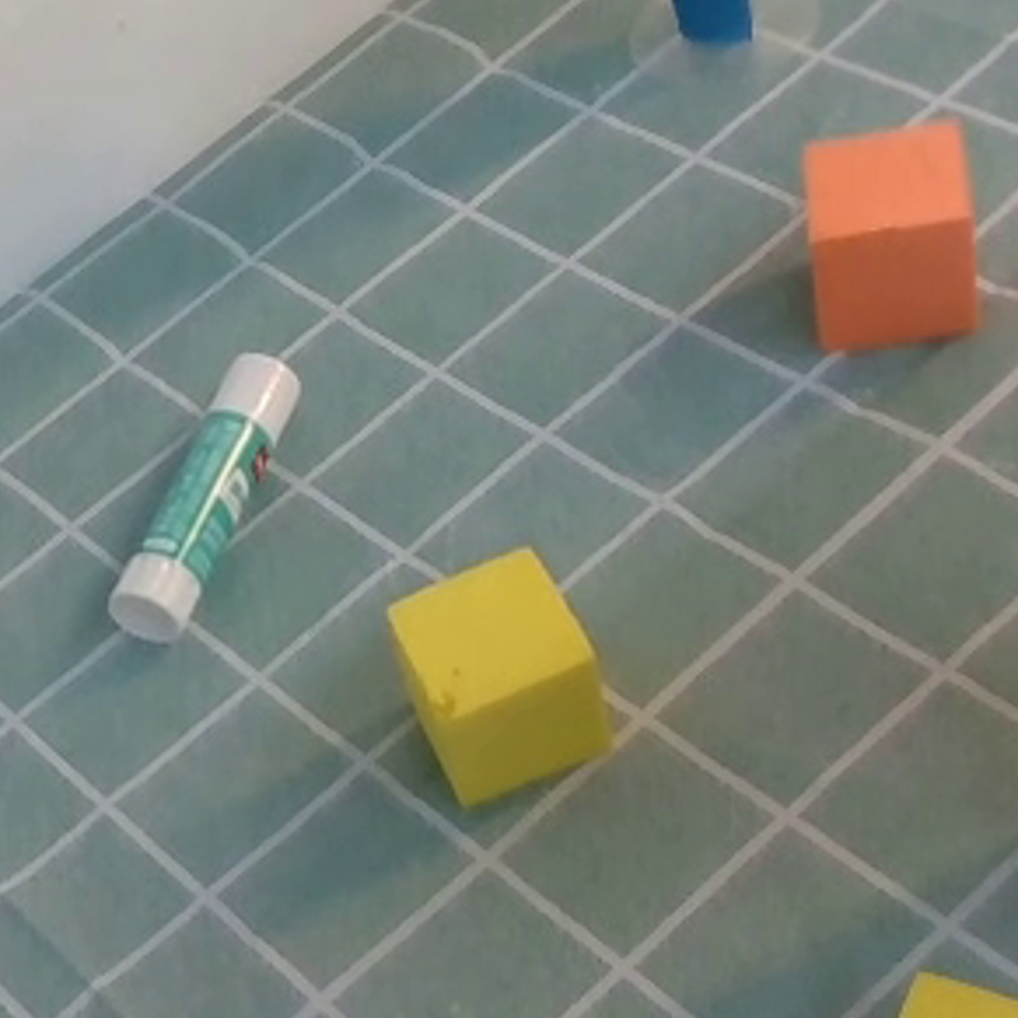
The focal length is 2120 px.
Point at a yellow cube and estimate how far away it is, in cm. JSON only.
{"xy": [498, 662], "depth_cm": 44.1}
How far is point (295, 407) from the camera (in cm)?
56.4
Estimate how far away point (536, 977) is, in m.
0.43
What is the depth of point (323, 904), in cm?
46.1
